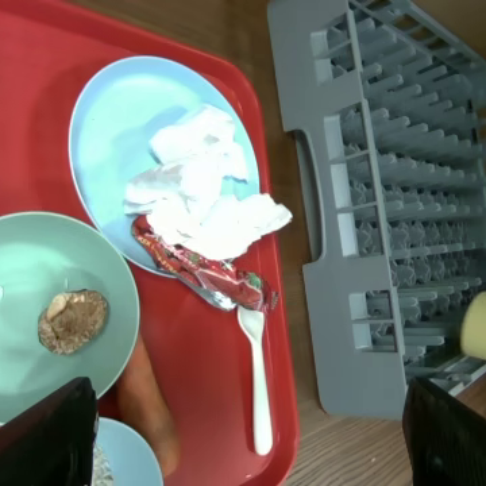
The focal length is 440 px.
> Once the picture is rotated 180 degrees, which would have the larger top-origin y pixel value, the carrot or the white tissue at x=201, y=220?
The white tissue.
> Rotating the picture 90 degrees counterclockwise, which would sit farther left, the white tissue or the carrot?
The white tissue.
